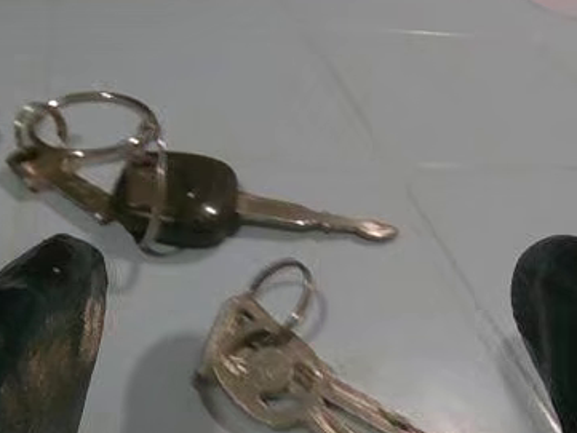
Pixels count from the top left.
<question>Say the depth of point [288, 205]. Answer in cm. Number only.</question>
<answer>17.8</answer>
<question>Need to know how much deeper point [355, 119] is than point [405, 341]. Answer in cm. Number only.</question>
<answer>7.7</answer>
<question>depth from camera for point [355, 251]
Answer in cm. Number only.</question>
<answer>17.1</answer>
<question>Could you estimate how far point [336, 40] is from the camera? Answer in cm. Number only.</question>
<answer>27.5</answer>
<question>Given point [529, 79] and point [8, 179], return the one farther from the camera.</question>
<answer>point [529, 79]</answer>
